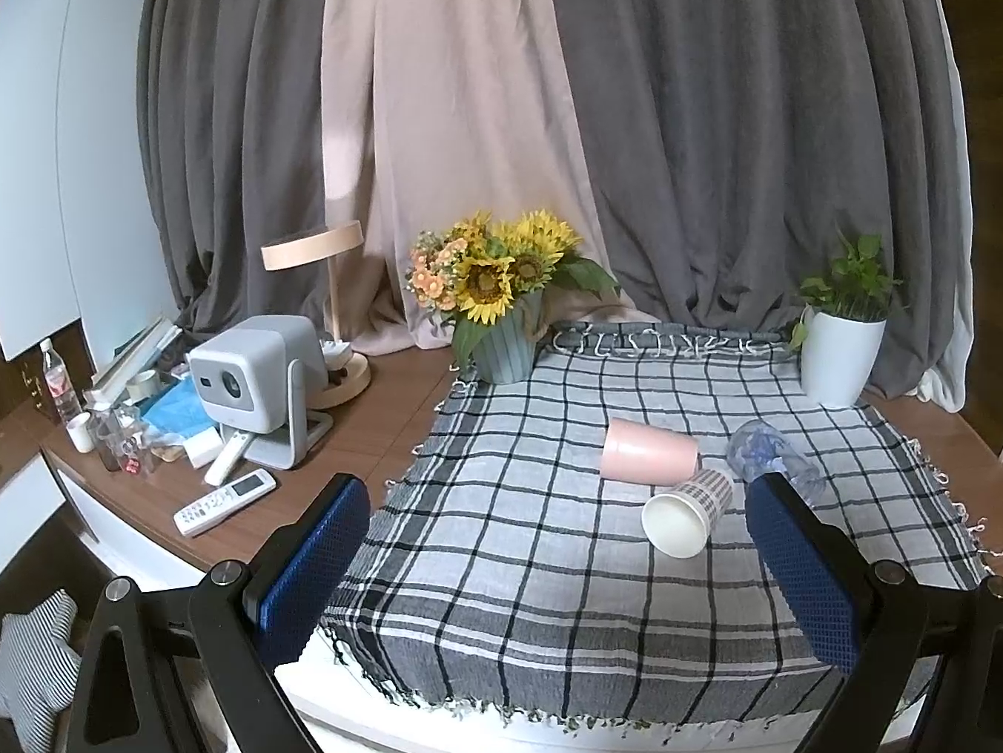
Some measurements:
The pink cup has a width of 6.6cm.
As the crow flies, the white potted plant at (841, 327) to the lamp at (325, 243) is 77.3cm.
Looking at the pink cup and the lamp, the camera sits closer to the pink cup.
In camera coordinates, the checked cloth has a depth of 39.7cm.
